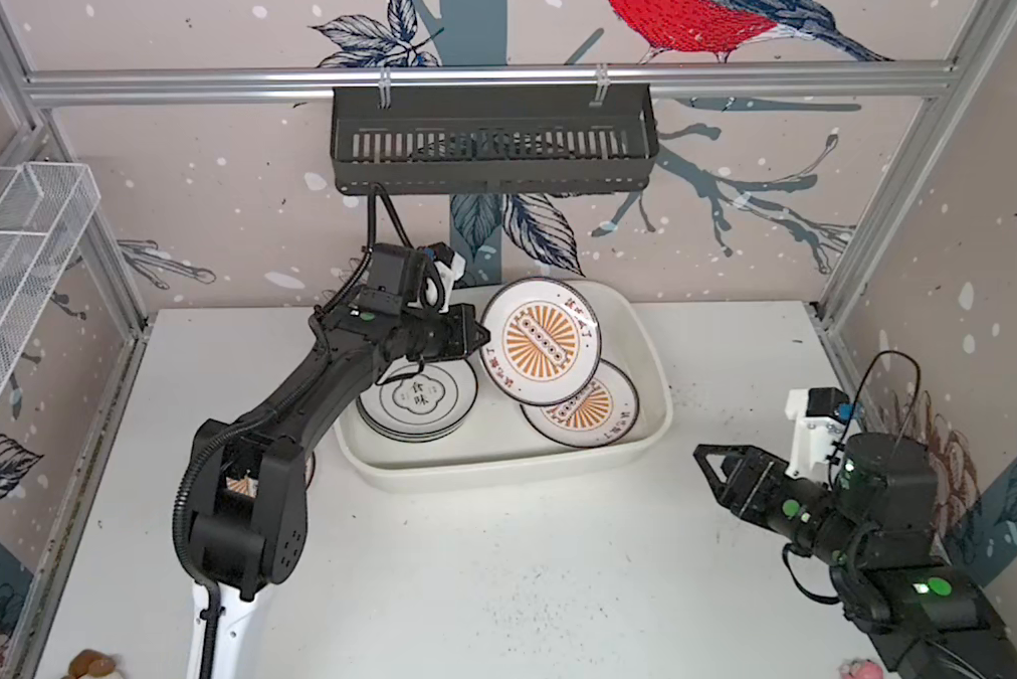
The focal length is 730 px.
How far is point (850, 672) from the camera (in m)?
0.842
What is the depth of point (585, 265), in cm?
121.2
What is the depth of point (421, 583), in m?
0.932
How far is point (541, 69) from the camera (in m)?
0.952
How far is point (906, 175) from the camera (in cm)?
104.5
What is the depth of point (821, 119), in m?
1.008
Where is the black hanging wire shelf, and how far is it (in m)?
(444, 139), 1.080 m
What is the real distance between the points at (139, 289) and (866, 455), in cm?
109.7
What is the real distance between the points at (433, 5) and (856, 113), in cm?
59.2
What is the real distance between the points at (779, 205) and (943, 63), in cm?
26.4
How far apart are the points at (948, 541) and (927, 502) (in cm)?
54.5
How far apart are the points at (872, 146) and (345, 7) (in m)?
0.757
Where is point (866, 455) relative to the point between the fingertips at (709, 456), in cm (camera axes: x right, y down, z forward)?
5.5, -2.2, -19.5
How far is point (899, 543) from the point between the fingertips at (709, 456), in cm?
22.2
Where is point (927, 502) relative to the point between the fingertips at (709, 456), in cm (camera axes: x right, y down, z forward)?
8.9, 1.2, -21.6
